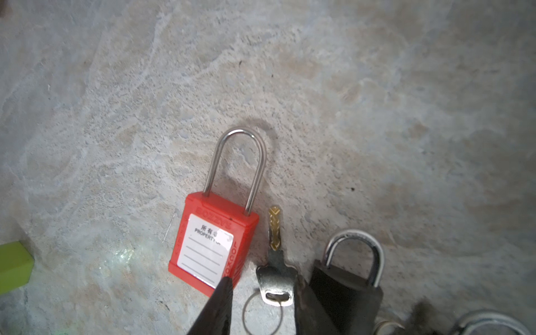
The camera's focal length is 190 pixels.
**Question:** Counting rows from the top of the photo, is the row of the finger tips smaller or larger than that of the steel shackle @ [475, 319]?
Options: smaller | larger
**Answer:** smaller

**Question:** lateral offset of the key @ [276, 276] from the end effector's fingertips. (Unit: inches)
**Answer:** Right by 0.5 inches.

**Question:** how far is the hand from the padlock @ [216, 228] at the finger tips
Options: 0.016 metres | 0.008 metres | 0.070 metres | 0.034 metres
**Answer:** 0.034 metres

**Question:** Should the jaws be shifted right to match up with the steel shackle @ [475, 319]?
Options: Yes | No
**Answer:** Yes

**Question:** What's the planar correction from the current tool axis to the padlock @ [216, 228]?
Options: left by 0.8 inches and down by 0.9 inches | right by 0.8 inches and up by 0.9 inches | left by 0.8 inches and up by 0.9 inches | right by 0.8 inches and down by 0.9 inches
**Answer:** left by 0.8 inches and up by 0.9 inches

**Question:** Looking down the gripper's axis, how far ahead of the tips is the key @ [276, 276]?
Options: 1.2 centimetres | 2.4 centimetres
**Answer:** 1.2 centimetres

